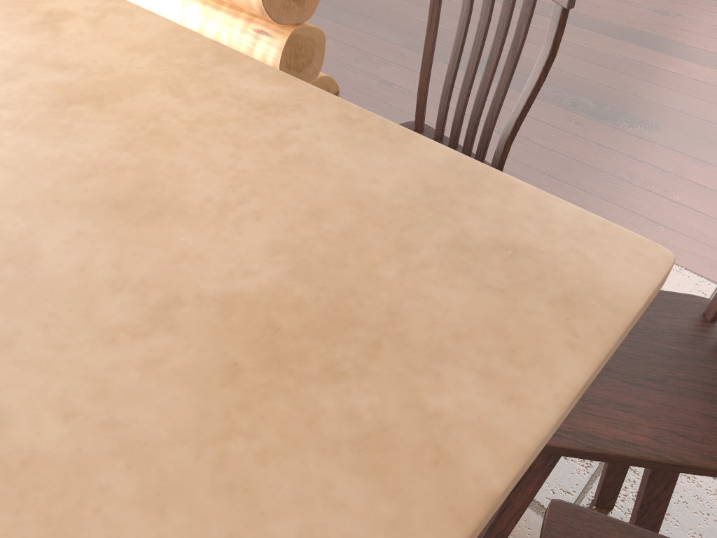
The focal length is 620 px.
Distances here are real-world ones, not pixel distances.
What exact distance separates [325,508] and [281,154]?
0.53m

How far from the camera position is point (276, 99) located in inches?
40.0

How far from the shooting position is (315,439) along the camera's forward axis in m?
0.58

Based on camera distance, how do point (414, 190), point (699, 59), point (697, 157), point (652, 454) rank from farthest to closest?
1. point (699, 59)
2. point (697, 157)
3. point (652, 454)
4. point (414, 190)

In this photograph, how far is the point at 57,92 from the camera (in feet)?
3.41

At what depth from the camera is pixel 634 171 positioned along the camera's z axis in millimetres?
2941

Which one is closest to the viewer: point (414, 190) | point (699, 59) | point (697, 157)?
point (414, 190)

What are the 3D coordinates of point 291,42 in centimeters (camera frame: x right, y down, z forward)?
(-33, -111, 305)

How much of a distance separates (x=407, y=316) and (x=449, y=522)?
23cm

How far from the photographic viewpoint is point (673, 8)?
4.22m

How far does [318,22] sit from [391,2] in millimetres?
591

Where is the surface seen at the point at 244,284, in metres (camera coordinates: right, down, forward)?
(-0.13, 0.02, 0.72)

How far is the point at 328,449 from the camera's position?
57 cm

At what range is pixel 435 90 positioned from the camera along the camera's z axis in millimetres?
3496

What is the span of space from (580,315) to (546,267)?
0.08 m

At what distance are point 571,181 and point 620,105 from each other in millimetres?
782

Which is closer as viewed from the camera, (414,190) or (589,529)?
(414,190)

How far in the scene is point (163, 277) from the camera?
28.9 inches

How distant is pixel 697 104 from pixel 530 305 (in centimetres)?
326

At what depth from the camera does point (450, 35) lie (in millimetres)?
3976

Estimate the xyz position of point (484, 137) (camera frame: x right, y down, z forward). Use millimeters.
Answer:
(306, -319, 1510)

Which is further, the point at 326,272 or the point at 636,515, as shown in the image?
the point at 636,515

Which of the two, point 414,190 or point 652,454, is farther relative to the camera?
point 652,454
